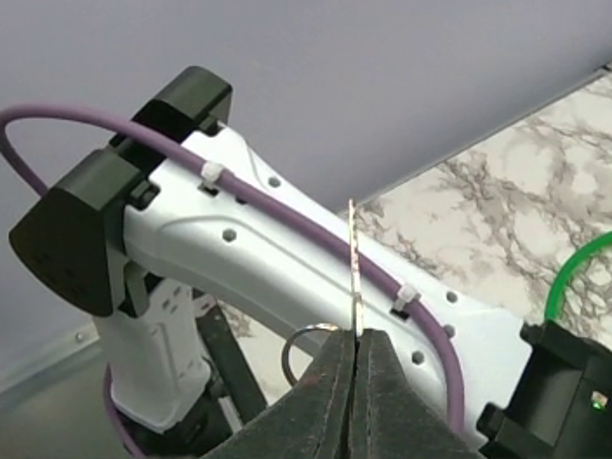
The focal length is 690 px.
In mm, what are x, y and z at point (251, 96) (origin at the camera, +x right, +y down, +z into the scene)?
(-61, -154, 812)

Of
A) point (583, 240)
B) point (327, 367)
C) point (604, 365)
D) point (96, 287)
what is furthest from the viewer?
point (583, 240)

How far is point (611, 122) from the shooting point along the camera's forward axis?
0.855m

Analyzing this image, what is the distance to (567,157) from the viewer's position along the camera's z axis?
0.832m

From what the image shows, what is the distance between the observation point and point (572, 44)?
96.7cm

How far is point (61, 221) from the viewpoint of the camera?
0.305 m

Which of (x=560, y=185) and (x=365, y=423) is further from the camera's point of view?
(x=560, y=185)

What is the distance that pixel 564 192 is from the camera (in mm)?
788

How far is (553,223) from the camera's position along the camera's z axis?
0.757 m

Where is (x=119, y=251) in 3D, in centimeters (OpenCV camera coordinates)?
(-8.3, 1.0, 31.7)

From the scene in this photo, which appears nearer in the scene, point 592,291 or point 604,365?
point 604,365

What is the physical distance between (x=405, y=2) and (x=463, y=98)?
172 mm

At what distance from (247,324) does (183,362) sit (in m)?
0.299

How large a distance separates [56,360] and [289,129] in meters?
0.393

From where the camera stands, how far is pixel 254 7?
76.0cm

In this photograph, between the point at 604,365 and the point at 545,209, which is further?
the point at 545,209

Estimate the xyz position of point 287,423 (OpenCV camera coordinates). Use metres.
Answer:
(-0.002, 0.026, 0.092)

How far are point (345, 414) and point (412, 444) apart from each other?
0.052 feet

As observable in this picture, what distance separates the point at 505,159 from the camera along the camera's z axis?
0.868 m

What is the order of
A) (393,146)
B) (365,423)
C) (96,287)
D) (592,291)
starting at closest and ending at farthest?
(365,423) < (96,287) < (592,291) < (393,146)

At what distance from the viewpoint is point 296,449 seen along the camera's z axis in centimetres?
8.3

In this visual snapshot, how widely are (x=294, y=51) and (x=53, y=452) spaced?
0.513 m

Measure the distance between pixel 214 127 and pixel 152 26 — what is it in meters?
0.450
